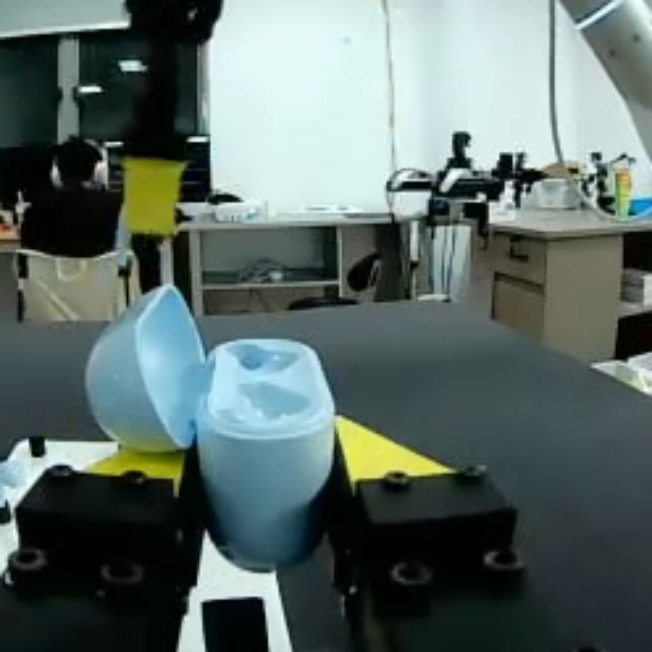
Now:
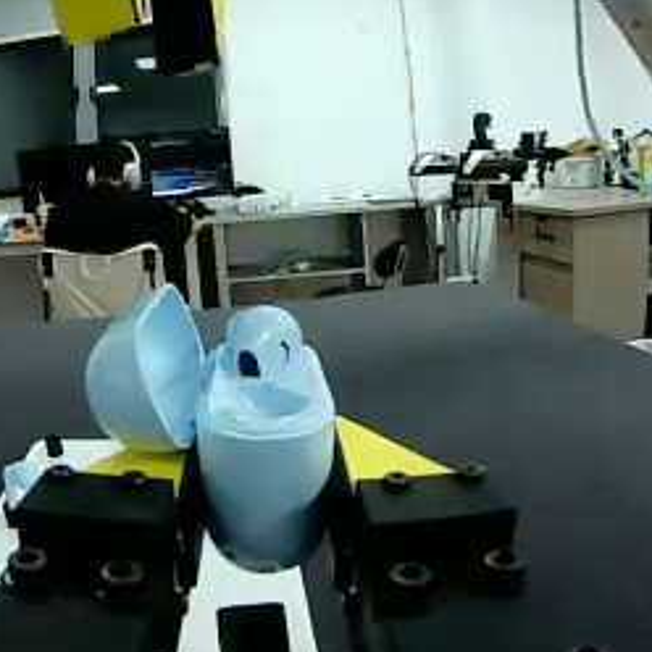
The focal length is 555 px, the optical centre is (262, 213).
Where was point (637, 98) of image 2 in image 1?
[613, 124]
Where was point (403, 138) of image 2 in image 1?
[382, 152]
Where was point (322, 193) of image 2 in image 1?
[298, 204]
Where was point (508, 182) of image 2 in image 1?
[484, 201]
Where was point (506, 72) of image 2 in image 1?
[485, 92]
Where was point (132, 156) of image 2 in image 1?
[103, 156]
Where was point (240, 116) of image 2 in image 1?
[220, 124]
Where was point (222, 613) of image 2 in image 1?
[206, 606]
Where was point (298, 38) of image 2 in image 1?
[282, 49]
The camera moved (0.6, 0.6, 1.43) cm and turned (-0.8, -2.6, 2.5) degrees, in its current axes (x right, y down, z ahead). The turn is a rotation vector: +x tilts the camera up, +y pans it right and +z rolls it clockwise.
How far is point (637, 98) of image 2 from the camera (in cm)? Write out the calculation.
Same point in image 1: (613, 124)
Lens distortion: too large to triangulate
Depth ≈ 265.6 cm
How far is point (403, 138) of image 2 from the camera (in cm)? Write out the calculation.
Same point in image 1: (382, 152)
Lens distortion: small
Corrected for the turn = (382, 152) rotated by (0.8, 2.6, -2.5) degrees = (406, 138)
Parallax in x = 406 - 403 = 3 px, too small to triangulate
Depth ≈ 276.7 cm
